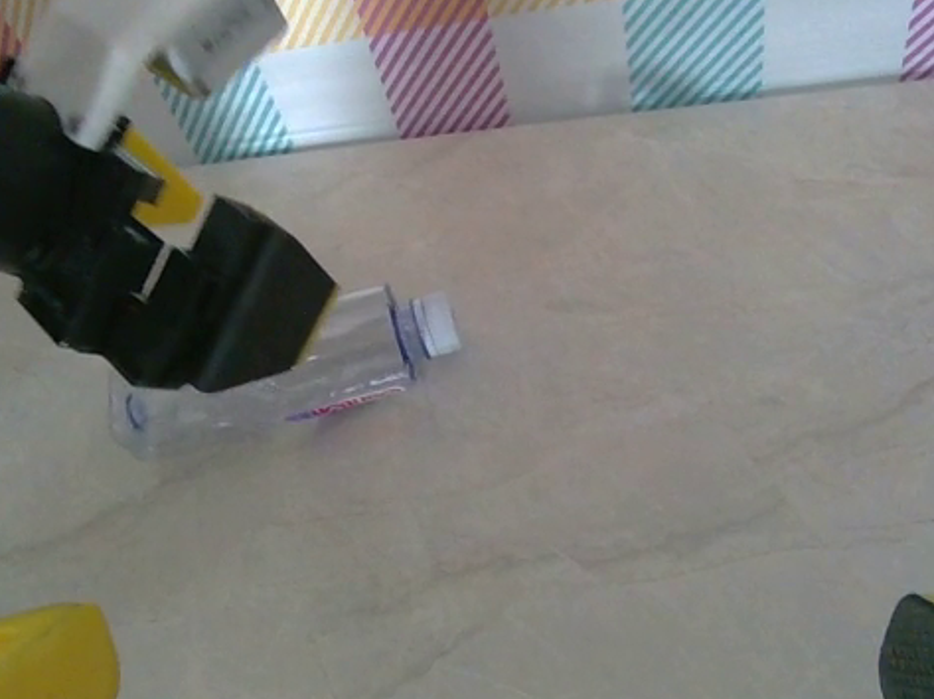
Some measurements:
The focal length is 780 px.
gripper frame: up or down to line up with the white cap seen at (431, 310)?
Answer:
down
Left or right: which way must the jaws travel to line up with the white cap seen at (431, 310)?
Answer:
left
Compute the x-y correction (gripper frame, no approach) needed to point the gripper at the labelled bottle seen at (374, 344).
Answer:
2.3 inches to the left; 3.8 inches down
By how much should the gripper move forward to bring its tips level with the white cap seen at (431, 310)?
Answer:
~11.5 inches
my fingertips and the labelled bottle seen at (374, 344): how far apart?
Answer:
~11.9 inches
